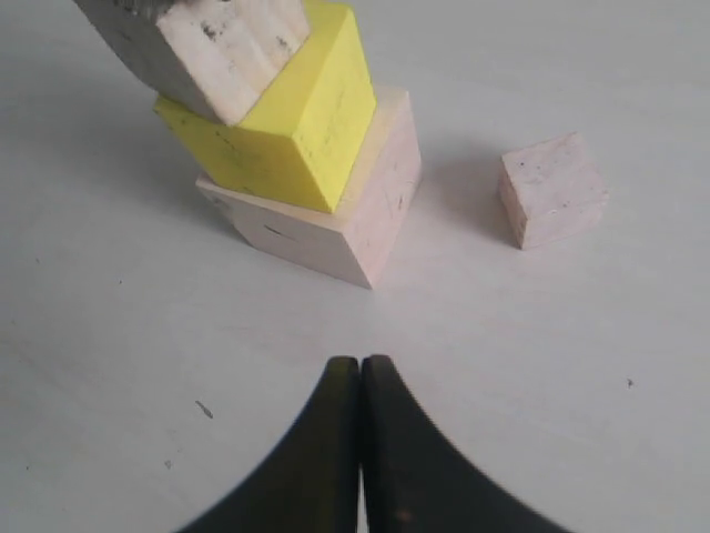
**What distance is the surface at x=511, y=101 from the camera at?**
The depth is 33.7 cm.

**From this vantage point, how far off is the surface at x=161, y=482?**
That's 29.0 cm.

**Tell me how far into the scene the surface at x=34, y=239 sits, measured from the camera.**
It's about 37.5 cm away.

**Give me the range from the camera to the surface at x=706, y=464.**
About 24.1 cm.

**Can you tell how far the surface at x=382, y=79 is from the camera?**
Estimated at 36.6 cm.

**From where this photo was taken, how far away is the surface at x=94, y=405?**
Approximately 31.6 cm.

**Tell me the distance from the camera to the surface at x=443, y=220.**
The depth is 31.4 cm.

**Estimate the real-world distance between the surface at x=382, y=79 and the surface at x=443, y=220.**
roughly 11.4 cm

